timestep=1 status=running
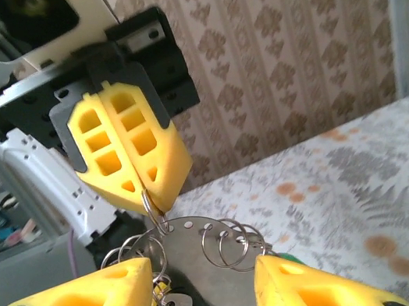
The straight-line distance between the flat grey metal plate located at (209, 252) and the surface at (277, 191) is 51.2 centimetres.
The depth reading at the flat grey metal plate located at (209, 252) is 13.8 centimetres.
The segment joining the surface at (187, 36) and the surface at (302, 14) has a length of 27.6 centimetres.
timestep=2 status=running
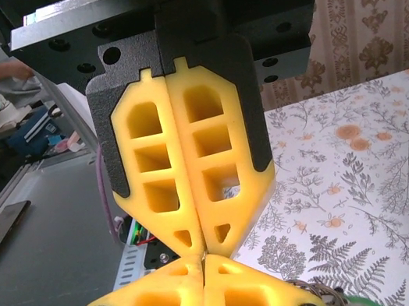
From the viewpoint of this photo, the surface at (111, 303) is 6.5 centimetres away.
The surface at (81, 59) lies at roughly 10.6 centimetres from the camera.
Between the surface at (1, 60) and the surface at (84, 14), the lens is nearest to the surface at (84, 14).
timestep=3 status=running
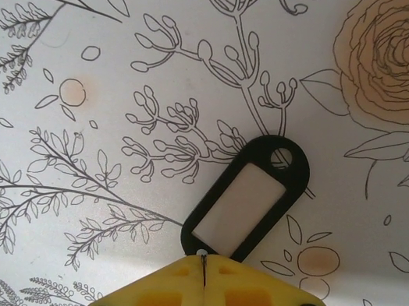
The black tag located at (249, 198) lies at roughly 9.3 centimetres from the camera.
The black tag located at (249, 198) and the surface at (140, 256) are 4.4 centimetres apart.
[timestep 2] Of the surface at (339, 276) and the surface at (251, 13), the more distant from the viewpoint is the surface at (339, 276).
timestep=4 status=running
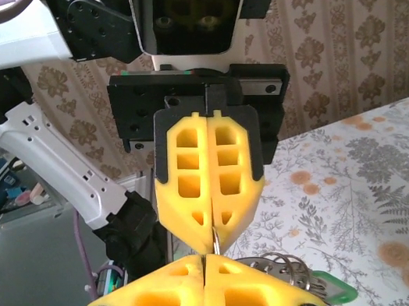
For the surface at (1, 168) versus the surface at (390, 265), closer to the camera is the surface at (390, 265).
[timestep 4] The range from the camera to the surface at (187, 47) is 13.8 centimetres.
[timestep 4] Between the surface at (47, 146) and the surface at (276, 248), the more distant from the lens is the surface at (276, 248).
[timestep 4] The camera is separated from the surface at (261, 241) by 50.6 centimetres.
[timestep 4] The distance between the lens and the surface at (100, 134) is 73.9 centimetres.
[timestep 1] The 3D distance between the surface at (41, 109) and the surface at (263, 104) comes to 67.4 centimetres.
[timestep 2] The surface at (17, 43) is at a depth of 9.7 centimetres.
